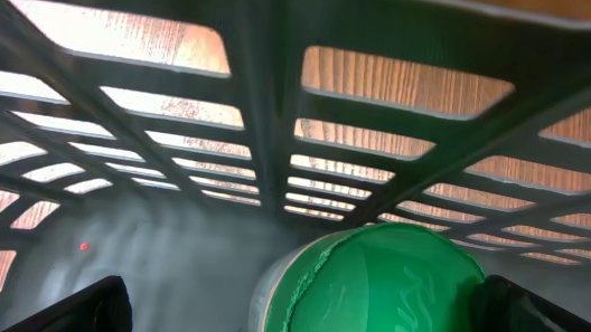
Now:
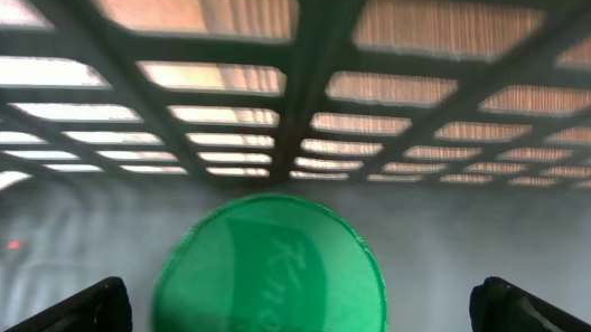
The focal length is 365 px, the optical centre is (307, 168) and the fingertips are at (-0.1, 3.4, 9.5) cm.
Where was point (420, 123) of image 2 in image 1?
[545, 206]
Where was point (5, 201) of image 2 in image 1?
[84, 204]
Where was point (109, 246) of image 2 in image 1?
[172, 261]
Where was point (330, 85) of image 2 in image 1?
[476, 163]
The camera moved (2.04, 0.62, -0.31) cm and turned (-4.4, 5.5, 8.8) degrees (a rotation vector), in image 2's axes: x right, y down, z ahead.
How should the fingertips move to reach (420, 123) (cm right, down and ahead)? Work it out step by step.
Match in image 1: (545, 206)
Lens distortion: small
With the camera's turn undone = (545, 206) rotated by (4.4, -5.5, -8.8) degrees = (498, 144)
Shift in x = 498 − 420 = 78 px
Pixels from centre = 498 − 307 = 191 px
Depth = (focal length × move right − pixels from centre × move ahead) ÷ shift = (365 × 2.04 − 191 × (-0.31)) ÷ 78 = (744.6 − (-59.21)) ÷ 78 = 803.81 ÷ 78 = 10.3 cm
Right of the camera = (x − centre x) × depth ÷ focal length = (420 − 307) × 10.3 ÷ 365 = 3.2 cm
Down from the camera = (y − centre y) × depth ÷ focal length = (123 − 168) × 10.3 ÷ 365 = -1.3 cm
Offset = (right, down, depth) − fingertips = (3.2, -1.3, 10.3) − (-0.1, 3.4, 9.5) = (3.3, -4.7, 0.8) cm
Between the fingers? no
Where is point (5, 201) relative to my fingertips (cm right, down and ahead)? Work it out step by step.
Match in image 1: (84, 204)
Lens distortion: small, but the point shifts too little to triangulate reliably
Depth by eye ≈ 16.5 cm
Right of the camera ≈ -13.9 cm
Down from the camera ≈ 1.5 cm
Offset = (right, down, depth) − fingertips = (-13.9, 1.5, 16.5) − (-0.1, 3.4, 9.5) = (-13.8, -1.9, 7.0) cm
Between the fingers? no
